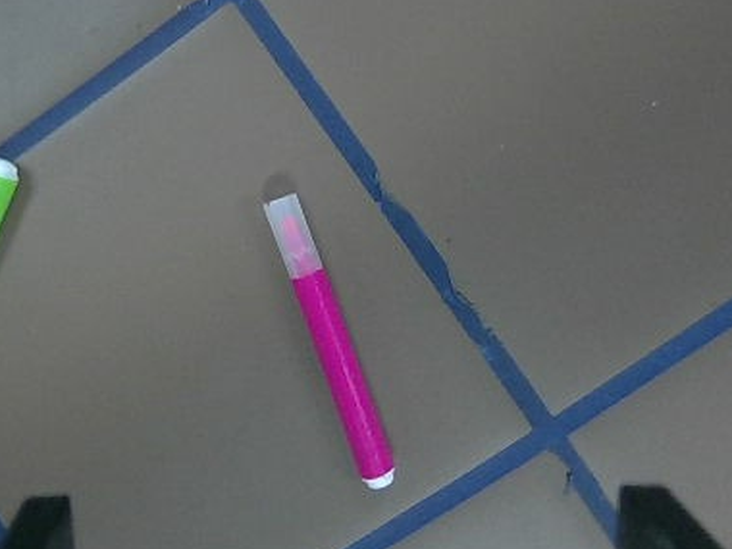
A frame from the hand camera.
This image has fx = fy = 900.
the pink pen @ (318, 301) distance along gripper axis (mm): 225
